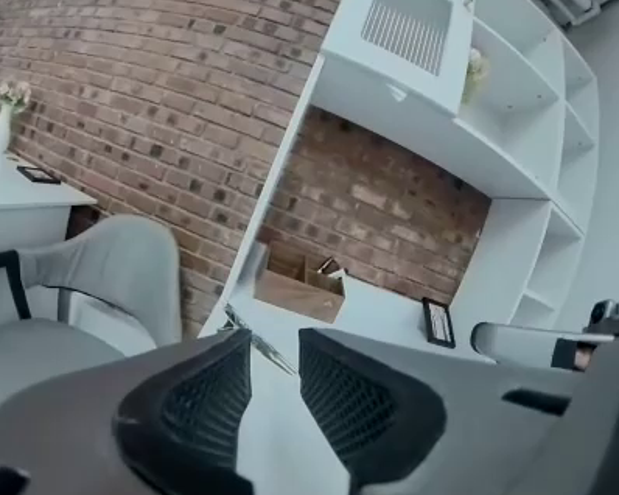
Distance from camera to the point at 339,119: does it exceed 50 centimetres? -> yes
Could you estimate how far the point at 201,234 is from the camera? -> 70 centimetres
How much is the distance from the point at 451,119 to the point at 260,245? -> 56 centimetres
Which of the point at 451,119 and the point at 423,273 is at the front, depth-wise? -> the point at 451,119
